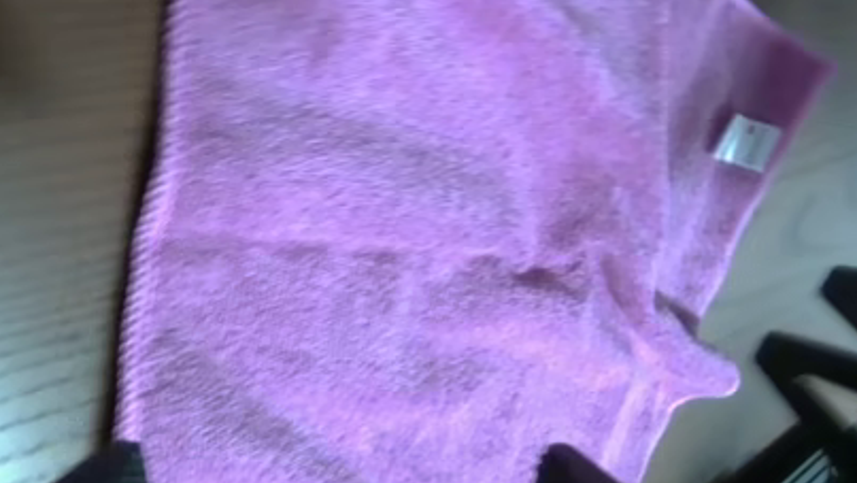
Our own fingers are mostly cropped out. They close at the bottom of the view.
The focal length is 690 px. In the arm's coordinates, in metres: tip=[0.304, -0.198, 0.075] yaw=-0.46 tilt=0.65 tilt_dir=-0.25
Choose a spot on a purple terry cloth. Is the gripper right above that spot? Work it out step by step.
Purple terry cloth: pixel (447, 209)
Spot straight below the gripper: (109, 278)
Gap right in the picture: about 0.107 m
Gap up in the picture: about -0.002 m
Picture right, in the arm's axes = (cos(yaw), sin(yaw)) = (cos(-0.46), sin(-0.46)) = (0.896, -0.444)
Picture up, in the arm's axes = (-sin(yaw), cos(yaw)) = (0.444, 0.896)
Move = gap right * picture right + gap up * picture up = 0.107 * (0.896, -0.444) + (-0.002) * (0.444, 0.896) = (0.095, -0.049) m
New position = tip + move = (0.304, -0.198) + (0.095, -0.049) = (0.399, -0.247) m
Length of the move = sqrt(0.095^2 + (-0.049)^2) = 0.107 m
Lined up (within 0.02 m)? 0.107 >= 0.02, so no
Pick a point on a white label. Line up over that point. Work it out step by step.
White label: pixel (749, 141)
Spot straight below the gripper: (109, 278)
Gap right in the picture: about 0.303 m
Gap up in the picture: about -0.001 m
Picture right, in the arm's axes = (cos(yaw), sin(yaw)) = (cos(-0.46), sin(-0.46)) = (0.896, -0.444)
Picture up, in the arm's axes = (-sin(yaw), cos(yaw)) = (0.444, 0.896)
Move = gap right * picture right + gap up * picture up = 0.303 * (0.896, -0.444) + (-0.001) * (0.444, 0.896) = (0.271, -0.135) m
New position = tip + move = (0.304, -0.198) + (0.271, -0.135) = (0.575, -0.333) m
Length of the move = sqrt(0.271^2 + (-0.135)^2) = 0.303 m
Lined up already (within 0.02 m)? 0.303 >= 0.02, so no
